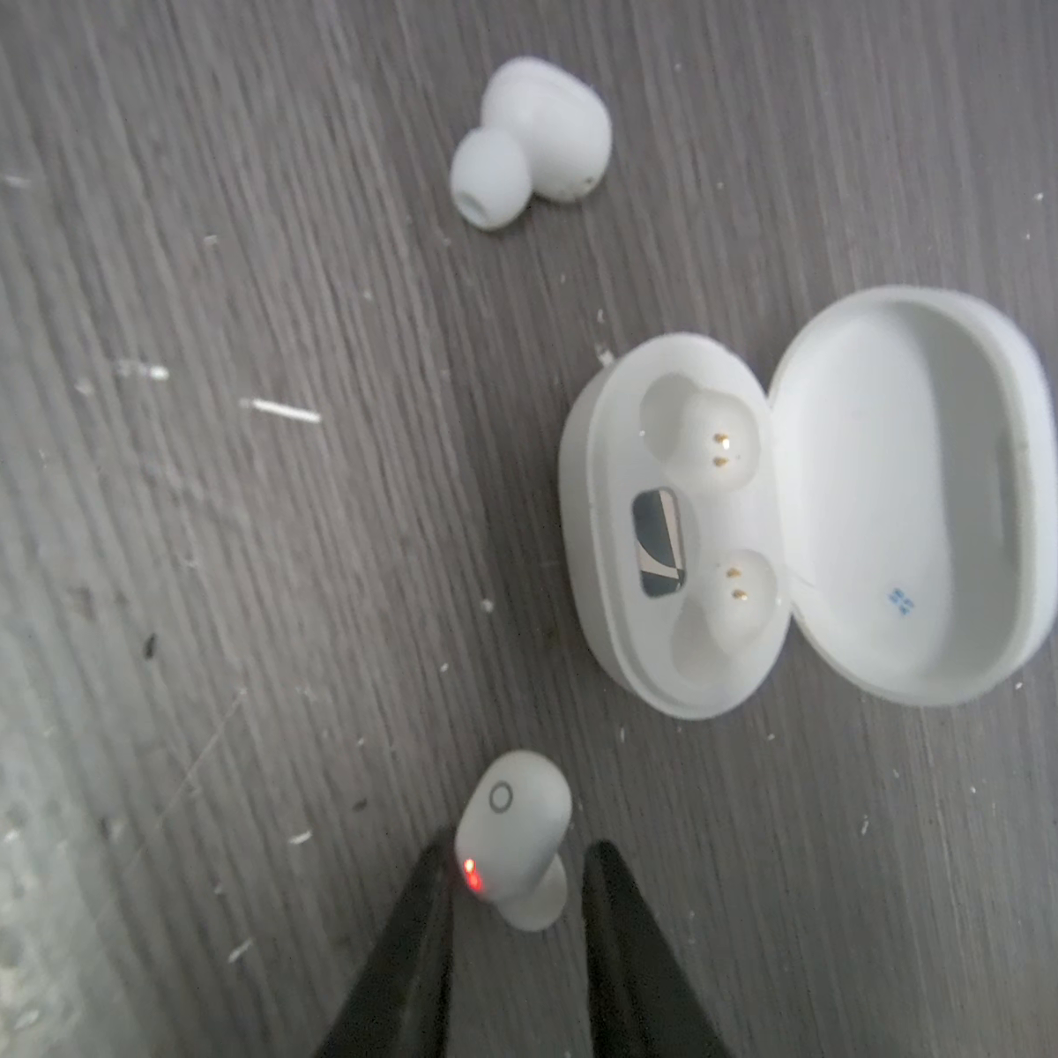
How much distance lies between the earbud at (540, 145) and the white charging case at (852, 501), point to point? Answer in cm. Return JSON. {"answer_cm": 7.3}
